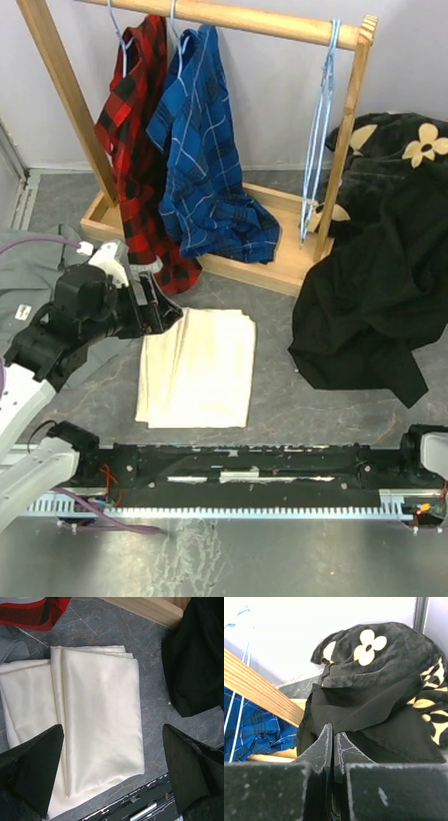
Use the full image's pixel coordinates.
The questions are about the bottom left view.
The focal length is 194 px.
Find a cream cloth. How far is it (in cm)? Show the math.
Pixel: (97, 717)
Edges: (64, 647), (88, 800)
Size in pixels = sqrt((88 - 64)^2 + (800 - 647)^2) = 155 px
Actual size ≈ 24.8 cm
Depth = focal length * actual size / size in pixels = 194 * 24.8 / 155 = 31.0 cm
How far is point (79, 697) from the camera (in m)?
0.300
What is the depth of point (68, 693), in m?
0.289
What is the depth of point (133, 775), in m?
0.364
